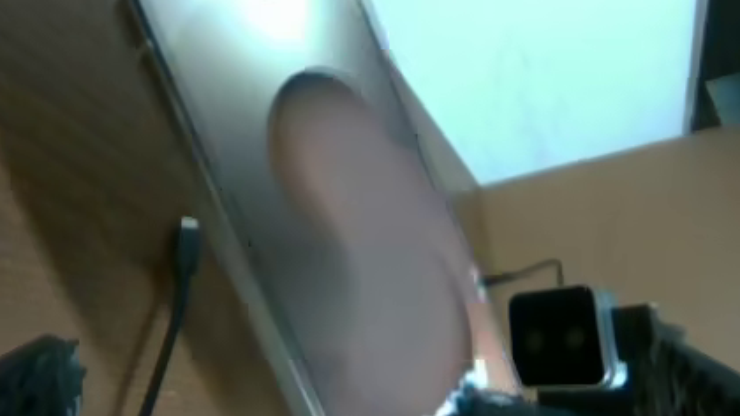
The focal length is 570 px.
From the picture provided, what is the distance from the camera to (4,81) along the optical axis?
0.679ft

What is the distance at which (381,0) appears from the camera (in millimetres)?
611

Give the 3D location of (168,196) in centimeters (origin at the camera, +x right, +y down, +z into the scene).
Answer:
(-10.0, -0.6, 28.2)

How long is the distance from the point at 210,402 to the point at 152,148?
12.7cm

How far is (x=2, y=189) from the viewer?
0.200 meters

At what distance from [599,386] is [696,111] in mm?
889

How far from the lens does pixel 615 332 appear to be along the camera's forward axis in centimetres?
23.6

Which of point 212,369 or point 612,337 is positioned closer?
point 612,337

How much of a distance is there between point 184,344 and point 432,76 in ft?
1.845

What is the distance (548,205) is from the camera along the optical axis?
1.031 meters

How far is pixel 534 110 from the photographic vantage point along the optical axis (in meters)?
0.861

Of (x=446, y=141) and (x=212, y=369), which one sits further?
(x=446, y=141)

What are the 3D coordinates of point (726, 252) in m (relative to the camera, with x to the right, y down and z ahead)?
(0.549, 0.068, 0.886)

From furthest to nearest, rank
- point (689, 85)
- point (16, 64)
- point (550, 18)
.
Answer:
1. point (689, 85)
2. point (550, 18)
3. point (16, 64)

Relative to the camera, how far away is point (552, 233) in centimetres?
101.2

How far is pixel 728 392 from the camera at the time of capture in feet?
0.258

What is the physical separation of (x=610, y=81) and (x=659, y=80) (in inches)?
3.10
